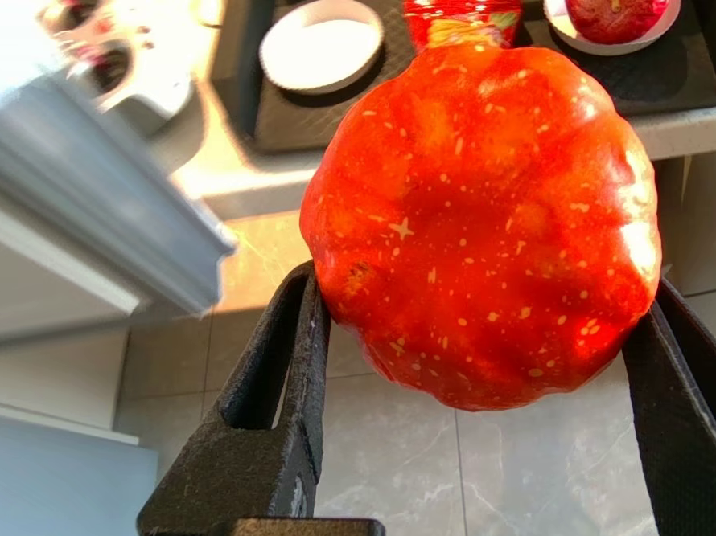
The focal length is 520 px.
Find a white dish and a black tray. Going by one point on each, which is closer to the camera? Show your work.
White dish: at (320, 45), depth ≈ 47.0 cm
Black tray: at (681, 75), depth ≈ 39.0 cm
Comparison: 39.0 < 47.0
Answer: black tray
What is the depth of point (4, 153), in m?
0.255
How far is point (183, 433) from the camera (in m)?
1.233
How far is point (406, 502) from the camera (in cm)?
110.3
